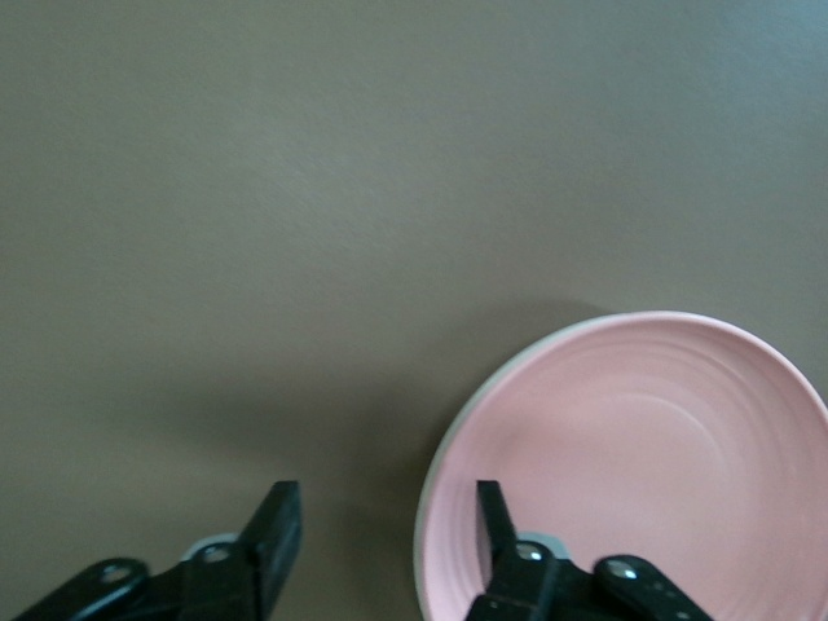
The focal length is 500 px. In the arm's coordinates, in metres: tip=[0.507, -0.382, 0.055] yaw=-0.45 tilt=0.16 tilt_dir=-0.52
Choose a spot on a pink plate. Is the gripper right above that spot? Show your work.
Pink plate: pixel (656, 436)
Spot straight below the gripper: (373, 440)
Gap right in the picture ~ 0.127 m
Gap up in the picture ~ -0.001 m
Picture right, in the arm's axes = (cos(yaw), sin(yaw)) = (cos(-0.45), sin(-0.45)) = (0.900, -0.435)
Picture up, in the arm's axes = (-sin(yaw), cos(yaw)) = (0.435, 0.900)
Move = gap right * picture right + gap up * picture up = 0.127 * (0.900, -0.435) + (-0.001) * (0.435, 0.900) = (0.114, -0.056) m
New position = tip + move = (0.507, -0.382) + (0.114, -0.056) = (0.621, -0.438) m
Distance to move = sqrt(0.114**2 + (-0.056)**2) = 0.127 m
Lined up (within 0.02 m)? 0.127 >= 0.02, so no
